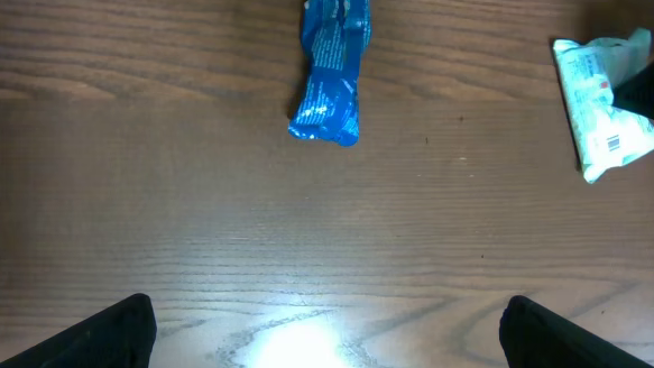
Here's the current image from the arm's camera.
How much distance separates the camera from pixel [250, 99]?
about 30.0 cm
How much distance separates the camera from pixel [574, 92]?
about 33.2 cm
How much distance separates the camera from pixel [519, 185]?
about 33.8 cm
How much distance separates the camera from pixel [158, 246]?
about 29.4 cm
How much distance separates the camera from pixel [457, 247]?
about 33.1 cm
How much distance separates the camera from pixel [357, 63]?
about 28.3 cm
